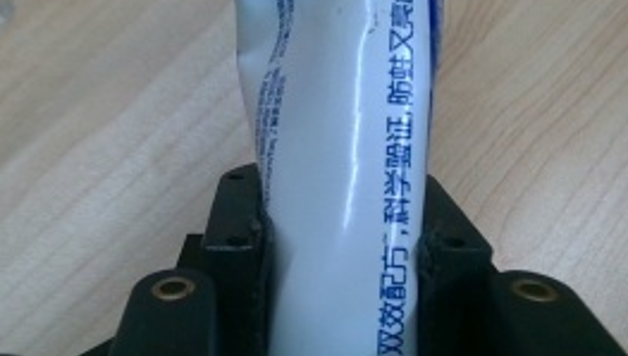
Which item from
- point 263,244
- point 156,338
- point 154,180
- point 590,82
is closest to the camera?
point 156,338

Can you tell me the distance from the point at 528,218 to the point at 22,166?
0.146 metres

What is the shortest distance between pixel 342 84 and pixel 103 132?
9.8 centimetres

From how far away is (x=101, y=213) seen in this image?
14.2cm

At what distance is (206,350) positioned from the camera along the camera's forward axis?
60 millimetres

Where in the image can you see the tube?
(340,130)

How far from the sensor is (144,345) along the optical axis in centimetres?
6.0

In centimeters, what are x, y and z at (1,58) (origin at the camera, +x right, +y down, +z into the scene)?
(-9.6, -3.7, 15.0)

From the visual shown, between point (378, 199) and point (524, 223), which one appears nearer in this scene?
point (378, 199)

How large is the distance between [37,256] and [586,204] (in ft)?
0.514

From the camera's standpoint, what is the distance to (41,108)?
148 millimetres

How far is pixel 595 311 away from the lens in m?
0.148

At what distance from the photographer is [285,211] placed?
3.16 inches

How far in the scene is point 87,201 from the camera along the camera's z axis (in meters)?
0.142

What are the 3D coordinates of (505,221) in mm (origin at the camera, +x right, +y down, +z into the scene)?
(54, 12, 153)

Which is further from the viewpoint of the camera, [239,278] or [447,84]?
[447,84]

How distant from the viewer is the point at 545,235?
6.01 inches

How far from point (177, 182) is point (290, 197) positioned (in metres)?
0.076
